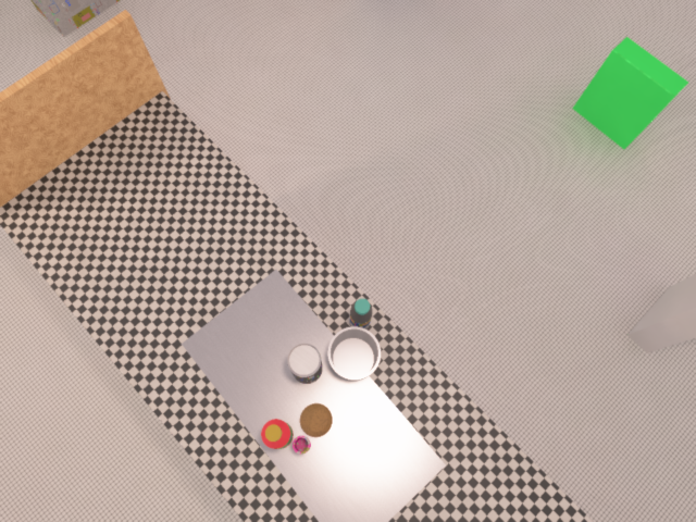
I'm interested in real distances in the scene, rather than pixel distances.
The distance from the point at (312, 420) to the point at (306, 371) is 14.7 centimeters.
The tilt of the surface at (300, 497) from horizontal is 2 deg.
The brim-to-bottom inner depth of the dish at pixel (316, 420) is 1.2 centimeters.
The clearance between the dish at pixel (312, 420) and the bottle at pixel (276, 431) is 1.8 centimeters.
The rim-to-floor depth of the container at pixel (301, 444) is 4.9 centimeters.
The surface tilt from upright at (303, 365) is 90 deg.
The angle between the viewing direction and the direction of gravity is 19 deg.
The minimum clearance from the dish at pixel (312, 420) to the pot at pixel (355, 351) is 6.6 centimeters.
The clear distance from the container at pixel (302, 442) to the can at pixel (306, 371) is 10.6 centimeters.
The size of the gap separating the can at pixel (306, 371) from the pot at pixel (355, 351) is 1.5 centimeters.
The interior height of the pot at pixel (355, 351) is 7.2 centimeters.
